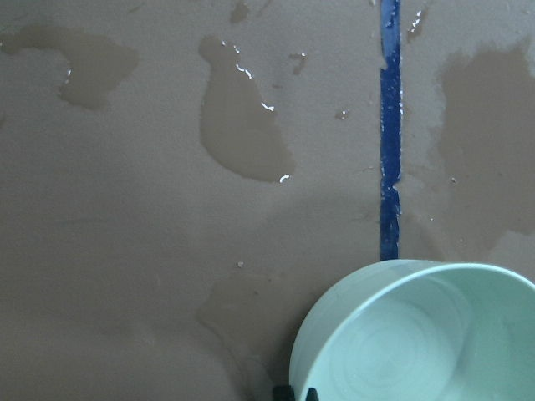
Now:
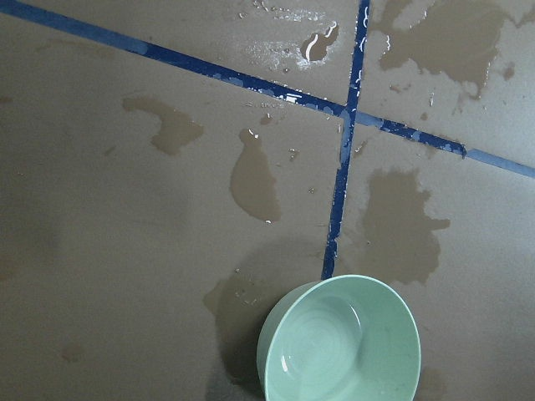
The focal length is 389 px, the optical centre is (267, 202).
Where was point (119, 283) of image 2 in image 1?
[65, 315]
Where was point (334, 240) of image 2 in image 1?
[393, 187]
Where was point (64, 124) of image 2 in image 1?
out of view
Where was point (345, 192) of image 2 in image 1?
[401, 106]
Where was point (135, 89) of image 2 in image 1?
[12, 17]
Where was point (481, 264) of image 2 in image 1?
out of view
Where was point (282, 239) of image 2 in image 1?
[305, 203]
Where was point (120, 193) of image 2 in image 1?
[32, 184]
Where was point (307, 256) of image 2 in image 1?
[350, 221]
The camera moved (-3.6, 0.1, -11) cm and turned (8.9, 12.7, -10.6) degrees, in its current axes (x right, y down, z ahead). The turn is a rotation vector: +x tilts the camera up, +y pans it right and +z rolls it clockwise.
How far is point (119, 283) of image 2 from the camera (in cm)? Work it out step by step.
Match in image 1: (65, 315)
Lens distortion: small
Without the rotation = (65, 315) rotated by (-8.9, -12.7, 10.6) degrees = (-107, 352)
Parallax in x = -107 - 119 = -226 px
Pixels from centre = -107 - 267 = -374 px
Depth = (focal length × move right - pixels from centre × move ahead) / parallax = (389 × (-3.6) - (-374) × (-11)) / (-226) = (-1400.4 - 4114) / (-226) = -5514.4 / (-226) = 24.4 cm
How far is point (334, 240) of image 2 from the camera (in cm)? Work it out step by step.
Match in image 1: (393, 187)
Lens distortion: small
Without the rotation = (393, 187) rotated by (-8.9, -12.7, 10.6) degrees = (299, 262)
Parallax in x = 299 - 334 = -35 px
Pixels from centre = 299 - 267 = 32 px
Depth = (focal length × move right - pixels from centre × move ahead) / parallax = (389 × (-3.6) - 32 × (-11)) / (-35) = (-1400.4 - (-352)) / (-35) = -1048.4 / (-35) = 30.0 cm
